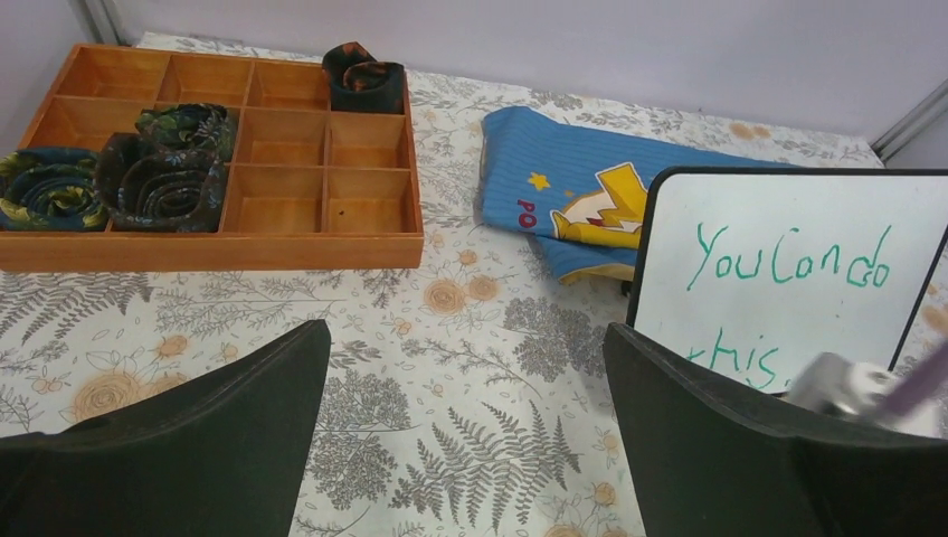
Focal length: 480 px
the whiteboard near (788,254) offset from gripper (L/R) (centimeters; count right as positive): 25.5
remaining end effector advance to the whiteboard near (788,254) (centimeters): 17.9
